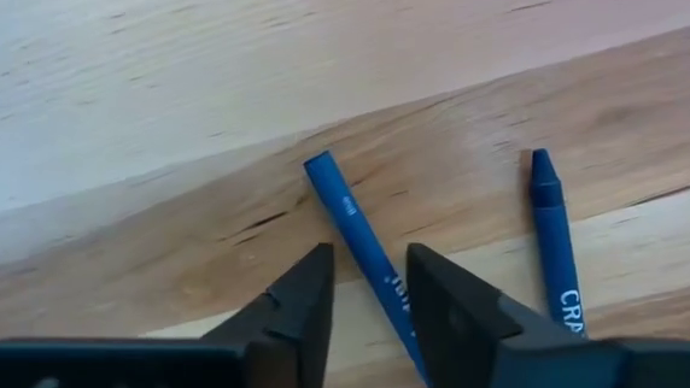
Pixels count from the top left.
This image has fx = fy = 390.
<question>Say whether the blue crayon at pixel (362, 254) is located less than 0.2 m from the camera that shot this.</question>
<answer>yes</answer>
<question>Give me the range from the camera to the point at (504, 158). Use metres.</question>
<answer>0.109 m</answer>
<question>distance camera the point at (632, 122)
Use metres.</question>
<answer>0.108 m</answer>
